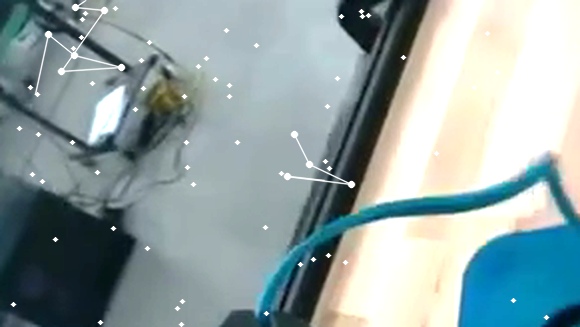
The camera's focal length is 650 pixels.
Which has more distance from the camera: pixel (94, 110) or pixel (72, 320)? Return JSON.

{"answer": "pixel (94, 110)"}

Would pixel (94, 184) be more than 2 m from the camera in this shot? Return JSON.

{"answer": true}

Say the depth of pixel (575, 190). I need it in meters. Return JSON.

{"answer_m": 0.35}

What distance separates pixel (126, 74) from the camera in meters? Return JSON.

{"answer_m": 3.58}

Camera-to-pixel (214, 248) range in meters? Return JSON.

{"answer_m": 2.28}

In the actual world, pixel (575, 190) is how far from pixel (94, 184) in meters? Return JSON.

{"answer_m": 3.27}

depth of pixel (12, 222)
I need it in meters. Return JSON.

{"answer_m": 2.49}

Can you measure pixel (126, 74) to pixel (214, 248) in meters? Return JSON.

{"answer_m": 1.66}

